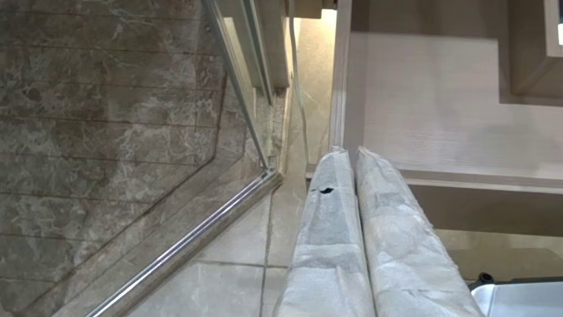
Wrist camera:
Let me check the distance from the point at x=283, y=145 to the point at x=262, y=295. (in cm)
Answer: 25.7cm
Tell me the distance between the camera and the point at x=262, y=295. (in cm)
Answer: 80.0cm
From where this photo was taken, how far away is the point at x=178, y=268? (in cm)
Answer: 81.3cm
Along the viewing direction, how far away is the point at x=541, y=309? (in cm)
Answer: 60.7cm
Could you estimate how far the point at x=232, y=239 is from the camera? (in cm)
Answer: 83.0cm
What's the distance from my viewpoint to the point at x=205, y=100? (in cm)
Answer: 90.0cm
